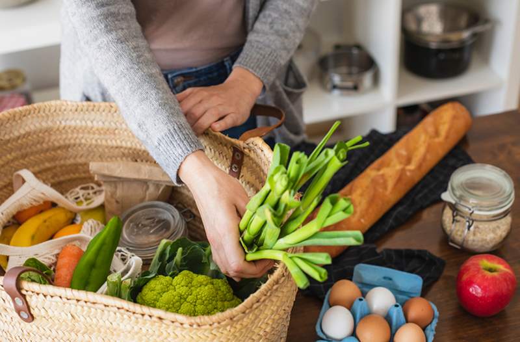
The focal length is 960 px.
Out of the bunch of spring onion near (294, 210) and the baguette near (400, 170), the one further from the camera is the baguette.
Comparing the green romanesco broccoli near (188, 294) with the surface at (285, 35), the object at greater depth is the surface at (285, 35).
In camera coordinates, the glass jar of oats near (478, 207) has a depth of 1.4 metres.
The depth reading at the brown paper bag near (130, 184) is 1.4 metres.
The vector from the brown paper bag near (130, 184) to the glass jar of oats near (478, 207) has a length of 0.5 metres.
